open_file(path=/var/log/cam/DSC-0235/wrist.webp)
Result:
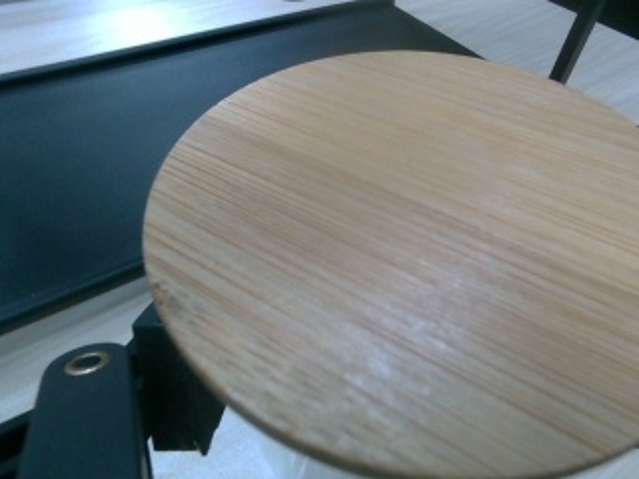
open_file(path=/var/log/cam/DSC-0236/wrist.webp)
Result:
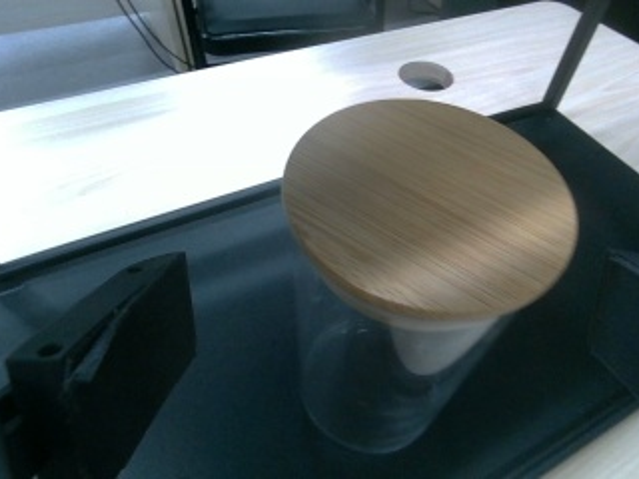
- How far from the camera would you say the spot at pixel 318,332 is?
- 11.7 cm
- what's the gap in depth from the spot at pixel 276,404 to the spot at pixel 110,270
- 4.2 cm
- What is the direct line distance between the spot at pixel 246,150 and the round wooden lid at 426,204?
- 24.0 cm
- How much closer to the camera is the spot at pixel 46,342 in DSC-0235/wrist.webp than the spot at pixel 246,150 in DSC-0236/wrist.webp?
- 12.3 cm
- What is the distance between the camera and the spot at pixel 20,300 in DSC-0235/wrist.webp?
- 19.6 cm
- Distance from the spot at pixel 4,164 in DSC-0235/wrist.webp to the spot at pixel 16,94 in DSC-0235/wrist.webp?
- 7.2 cm
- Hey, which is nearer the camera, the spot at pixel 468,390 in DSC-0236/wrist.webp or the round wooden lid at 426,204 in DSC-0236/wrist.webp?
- the round wooden lid at 426,204 in DSC-0236/wrist.webp
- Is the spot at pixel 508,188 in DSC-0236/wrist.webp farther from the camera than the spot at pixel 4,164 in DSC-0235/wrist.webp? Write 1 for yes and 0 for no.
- 0
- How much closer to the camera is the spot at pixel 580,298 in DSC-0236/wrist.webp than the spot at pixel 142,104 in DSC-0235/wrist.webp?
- 6.8 cm
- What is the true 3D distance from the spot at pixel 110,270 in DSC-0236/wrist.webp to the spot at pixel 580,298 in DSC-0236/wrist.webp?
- 25.4 cm
